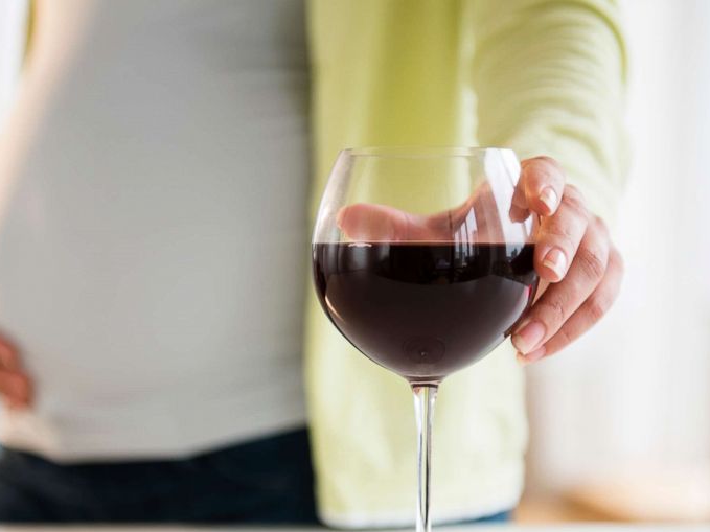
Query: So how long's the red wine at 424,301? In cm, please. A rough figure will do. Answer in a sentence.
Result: Physically, the red wine at 424,301 is about 9 centimetres in length.
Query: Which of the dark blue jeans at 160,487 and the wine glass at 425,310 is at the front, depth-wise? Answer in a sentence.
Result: Of the dark blue jeans at 160,487 and the wine glass at 425,310, the camera is closer to the wine glass.
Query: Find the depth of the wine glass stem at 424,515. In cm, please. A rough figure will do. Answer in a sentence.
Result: The wine glass stem at 424,515 lies at roughly 83 centimetres from the camera.
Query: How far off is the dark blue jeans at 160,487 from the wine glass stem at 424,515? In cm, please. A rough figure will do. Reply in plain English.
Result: Straight-line distance, the wine glass stem at 424,515 to the dark blue jeans at 160,487: 47 centimetres.
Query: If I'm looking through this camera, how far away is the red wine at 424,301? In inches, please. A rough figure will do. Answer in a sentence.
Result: The red wine at 424,301 has a depth from the camera of 33 inches.
